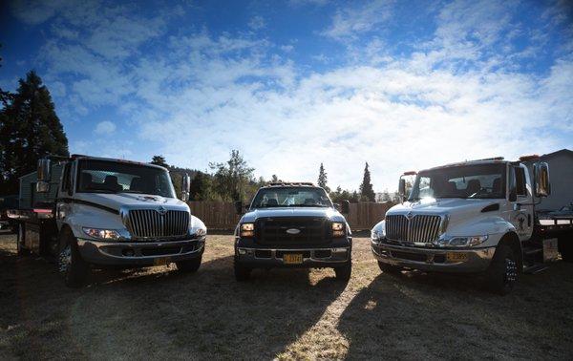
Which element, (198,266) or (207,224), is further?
(207,224)

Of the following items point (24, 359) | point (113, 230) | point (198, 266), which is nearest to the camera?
point (24, 359)

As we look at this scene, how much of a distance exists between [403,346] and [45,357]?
3867mm

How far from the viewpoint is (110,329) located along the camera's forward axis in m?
4.14

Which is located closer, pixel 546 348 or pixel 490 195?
pixel 546 348

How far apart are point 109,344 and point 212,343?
1.17 m

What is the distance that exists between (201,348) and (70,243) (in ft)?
12.8

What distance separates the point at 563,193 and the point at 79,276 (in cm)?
3912

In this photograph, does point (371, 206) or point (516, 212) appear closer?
point (516, 212)

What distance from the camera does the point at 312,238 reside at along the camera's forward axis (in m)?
5.86

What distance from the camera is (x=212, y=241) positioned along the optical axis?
47.0ft

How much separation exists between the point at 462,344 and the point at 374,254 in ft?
10.6

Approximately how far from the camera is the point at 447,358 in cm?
339

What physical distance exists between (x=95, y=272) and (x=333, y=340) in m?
6.03

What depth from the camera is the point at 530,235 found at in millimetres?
6961

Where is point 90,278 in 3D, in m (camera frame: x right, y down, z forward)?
(-3.82, 1.91, 6.29)

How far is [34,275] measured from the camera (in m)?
7.13

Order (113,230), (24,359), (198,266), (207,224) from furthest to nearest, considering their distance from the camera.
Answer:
(207,224), (198,266), (113,230), (24,359)

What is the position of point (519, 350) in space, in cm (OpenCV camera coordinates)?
(261, 191, 362)

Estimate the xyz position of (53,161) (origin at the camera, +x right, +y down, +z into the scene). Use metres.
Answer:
(-5.36, -0.43, 7.45)

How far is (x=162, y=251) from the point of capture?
5.97m

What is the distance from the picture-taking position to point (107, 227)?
18.3ft

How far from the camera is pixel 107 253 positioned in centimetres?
549
